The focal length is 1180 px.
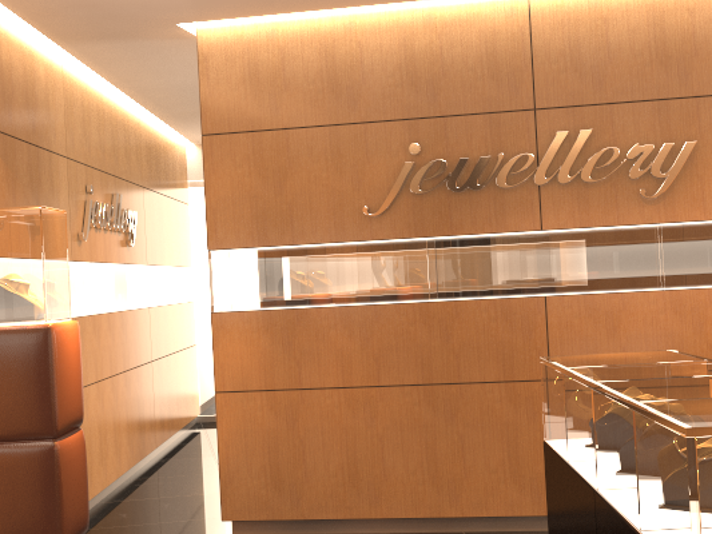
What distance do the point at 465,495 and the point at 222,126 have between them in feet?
9.22

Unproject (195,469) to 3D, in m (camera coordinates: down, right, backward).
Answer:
(1.80, -1.42, -10.57)

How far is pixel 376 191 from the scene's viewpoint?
7453 millimetres

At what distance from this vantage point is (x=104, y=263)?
31.5 feet

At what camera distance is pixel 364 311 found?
7.47 metres

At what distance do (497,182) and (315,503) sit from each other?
2333mm

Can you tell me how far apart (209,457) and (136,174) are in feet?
9.03

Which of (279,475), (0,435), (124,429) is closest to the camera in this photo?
(0,435)

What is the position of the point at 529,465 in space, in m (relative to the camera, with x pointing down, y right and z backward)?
(1.22, 1.07, -7.26)

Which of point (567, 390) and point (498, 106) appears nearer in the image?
point (567, 390)

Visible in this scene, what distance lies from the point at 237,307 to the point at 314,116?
4.33 ft

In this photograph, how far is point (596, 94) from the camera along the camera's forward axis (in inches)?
282

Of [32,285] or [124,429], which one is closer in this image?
[32,285]

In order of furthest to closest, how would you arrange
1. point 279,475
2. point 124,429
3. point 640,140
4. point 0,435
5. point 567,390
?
1. point 124,429
2. point 279,475
3. point 640,140
4. point 0,435
5. point 567,390

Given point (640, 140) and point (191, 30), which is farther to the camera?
point (191, 30)

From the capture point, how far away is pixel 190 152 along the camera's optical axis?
14.1m

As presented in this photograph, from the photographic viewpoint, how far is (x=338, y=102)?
7.50m

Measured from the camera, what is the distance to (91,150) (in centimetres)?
931

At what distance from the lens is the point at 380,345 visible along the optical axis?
293 inches

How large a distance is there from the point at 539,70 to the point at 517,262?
119cm

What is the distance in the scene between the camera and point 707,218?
23.1ft

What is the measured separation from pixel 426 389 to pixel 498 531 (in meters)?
0.99

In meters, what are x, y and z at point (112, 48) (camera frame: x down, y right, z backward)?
(-1.52, -1.69, -8.29)
